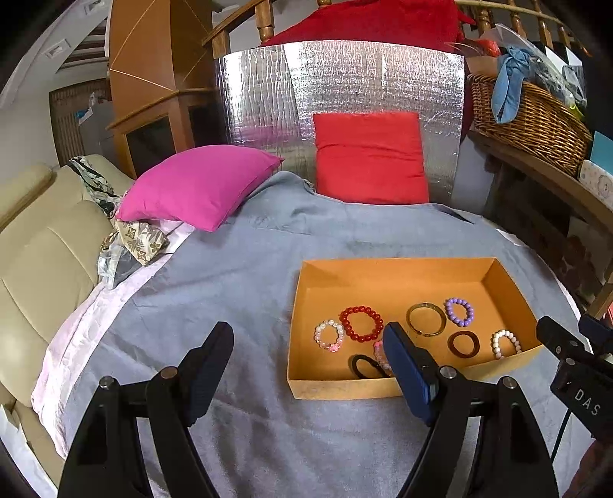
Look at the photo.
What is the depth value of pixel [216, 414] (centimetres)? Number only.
23.7
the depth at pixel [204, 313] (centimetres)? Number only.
37.7
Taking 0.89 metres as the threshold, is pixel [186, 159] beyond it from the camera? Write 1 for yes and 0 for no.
0
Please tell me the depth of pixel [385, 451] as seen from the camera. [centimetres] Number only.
18.8
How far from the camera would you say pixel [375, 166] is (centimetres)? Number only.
72.9
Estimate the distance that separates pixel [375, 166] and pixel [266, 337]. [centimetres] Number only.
65.9
